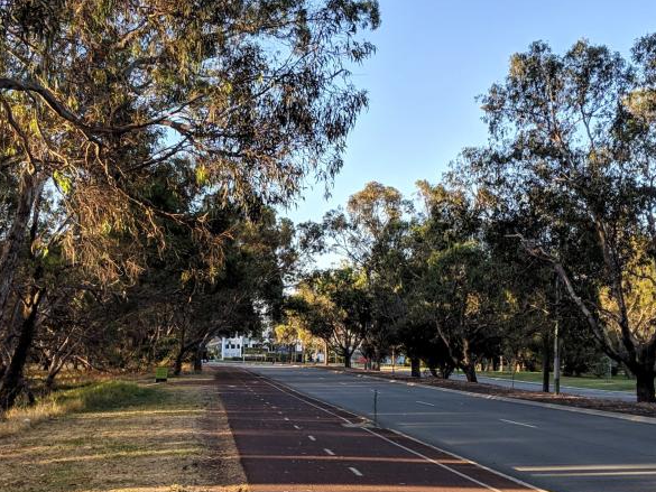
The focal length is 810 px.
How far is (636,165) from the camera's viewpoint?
31095mm

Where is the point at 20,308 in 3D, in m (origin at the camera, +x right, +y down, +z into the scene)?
(-11.88, 2.43, 30.68)

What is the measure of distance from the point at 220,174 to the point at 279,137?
3.69 ft

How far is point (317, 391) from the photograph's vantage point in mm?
42826

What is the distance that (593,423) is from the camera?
24459 millimetres

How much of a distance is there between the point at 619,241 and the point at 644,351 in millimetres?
4435

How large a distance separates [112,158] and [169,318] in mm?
47223

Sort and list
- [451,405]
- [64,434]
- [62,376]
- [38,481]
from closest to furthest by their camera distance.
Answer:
[38,481], [64,434], [451,405], [62,376]

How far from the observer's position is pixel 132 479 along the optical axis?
11.9 meters

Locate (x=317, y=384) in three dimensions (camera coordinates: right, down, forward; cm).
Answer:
(-67, 896, 5152)

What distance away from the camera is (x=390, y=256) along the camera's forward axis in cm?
6160

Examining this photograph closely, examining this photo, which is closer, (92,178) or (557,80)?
(92,178)

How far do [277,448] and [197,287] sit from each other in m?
22.8

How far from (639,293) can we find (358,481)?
1813 inches

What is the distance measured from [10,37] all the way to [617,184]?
83.0 feet

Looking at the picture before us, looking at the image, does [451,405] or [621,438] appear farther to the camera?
[451,405]

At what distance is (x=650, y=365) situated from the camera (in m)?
32.3

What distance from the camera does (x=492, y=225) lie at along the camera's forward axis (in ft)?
109

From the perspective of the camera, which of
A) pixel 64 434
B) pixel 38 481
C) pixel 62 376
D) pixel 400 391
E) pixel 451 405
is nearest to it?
pixel 38 481

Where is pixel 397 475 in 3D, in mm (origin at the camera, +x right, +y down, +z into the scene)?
(1137, 3783, 13138)

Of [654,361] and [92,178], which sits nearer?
[92,178]

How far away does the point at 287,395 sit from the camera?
39.6m

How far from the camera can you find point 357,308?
245 ft
